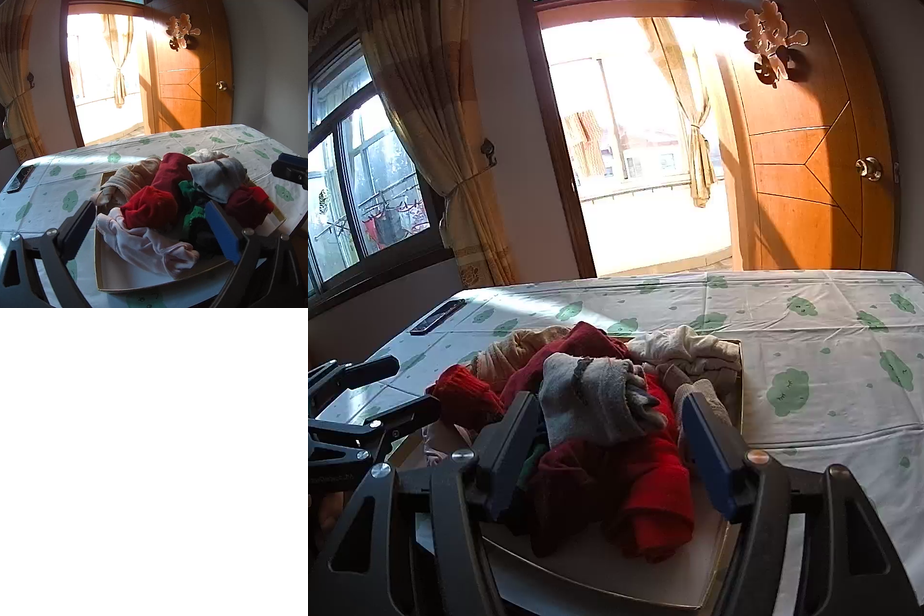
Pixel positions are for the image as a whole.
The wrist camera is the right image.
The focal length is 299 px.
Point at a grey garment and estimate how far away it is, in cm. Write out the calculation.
Position in the image: (591, 403)
Edge pixels: (598, 358), (601, 446)
Size in the image = √((601 - 598)² + (446 - 358)²) = 88 px
Actual size ≈ 5.8 cm
Distance = focal length × actual size / size in the image = 299 × 5.8 / 88 = 19.7 cm
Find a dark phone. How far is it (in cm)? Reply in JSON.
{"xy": [438, 317], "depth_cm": 65.7}
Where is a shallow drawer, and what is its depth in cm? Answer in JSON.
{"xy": [738, 375], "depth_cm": 25.0}
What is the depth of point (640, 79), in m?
2.10
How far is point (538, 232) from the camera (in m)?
1.18
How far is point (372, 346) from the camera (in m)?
1.27
